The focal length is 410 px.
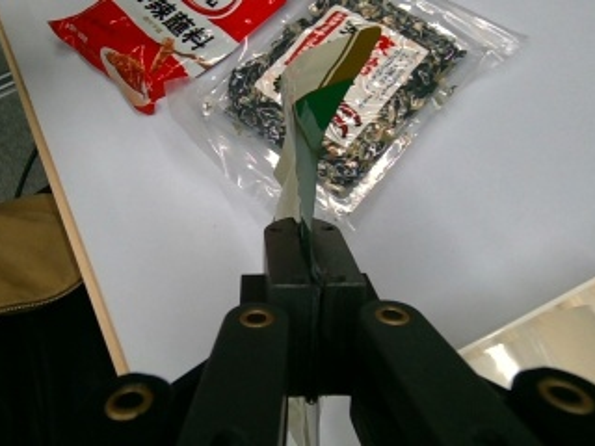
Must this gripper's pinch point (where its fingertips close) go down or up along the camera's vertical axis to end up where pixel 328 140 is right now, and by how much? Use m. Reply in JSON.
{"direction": "up", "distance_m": 0.074}

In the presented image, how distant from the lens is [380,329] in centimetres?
7.0

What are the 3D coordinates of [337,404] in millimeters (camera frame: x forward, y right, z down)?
(277, 27, 123)

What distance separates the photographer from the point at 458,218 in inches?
12.64

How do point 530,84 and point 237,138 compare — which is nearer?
point 237,138

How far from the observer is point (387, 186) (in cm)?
33.1

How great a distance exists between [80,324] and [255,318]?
0.358m

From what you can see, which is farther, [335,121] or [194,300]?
[335,121]

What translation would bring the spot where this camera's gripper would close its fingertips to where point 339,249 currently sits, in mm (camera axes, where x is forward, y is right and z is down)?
(-18, 10, 0)

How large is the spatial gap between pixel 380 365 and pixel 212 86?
13.75 inches

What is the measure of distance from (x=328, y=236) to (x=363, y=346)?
38 mm

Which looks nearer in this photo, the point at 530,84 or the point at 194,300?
the point at 194,300

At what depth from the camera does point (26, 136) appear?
112.2 centimetres

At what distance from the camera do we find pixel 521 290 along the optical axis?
0.991ft

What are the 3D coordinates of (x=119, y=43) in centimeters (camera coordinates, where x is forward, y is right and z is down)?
(35.9, -16.4, -16.6)

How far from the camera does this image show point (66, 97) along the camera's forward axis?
370 mm

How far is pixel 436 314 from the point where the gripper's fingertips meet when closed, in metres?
0.217

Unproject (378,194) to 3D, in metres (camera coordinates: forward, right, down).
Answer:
(0.328, 0.063, -0.023)

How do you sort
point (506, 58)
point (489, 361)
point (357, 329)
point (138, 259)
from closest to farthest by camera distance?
point (357, 329), point (489, 361), point (138, 259), point (506, 58)

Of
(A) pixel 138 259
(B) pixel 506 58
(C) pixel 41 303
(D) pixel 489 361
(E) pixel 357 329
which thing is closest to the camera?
(E) pixel 357 329

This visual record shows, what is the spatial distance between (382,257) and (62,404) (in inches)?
11.68

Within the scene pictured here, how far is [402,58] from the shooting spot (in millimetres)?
356

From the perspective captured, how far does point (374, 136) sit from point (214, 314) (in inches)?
7.43

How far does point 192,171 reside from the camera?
13.35 inches

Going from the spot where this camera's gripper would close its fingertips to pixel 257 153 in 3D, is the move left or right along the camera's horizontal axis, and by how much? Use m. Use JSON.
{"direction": "left", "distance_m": 0.032}

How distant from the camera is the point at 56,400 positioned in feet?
1.081

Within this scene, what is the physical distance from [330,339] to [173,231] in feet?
0.864
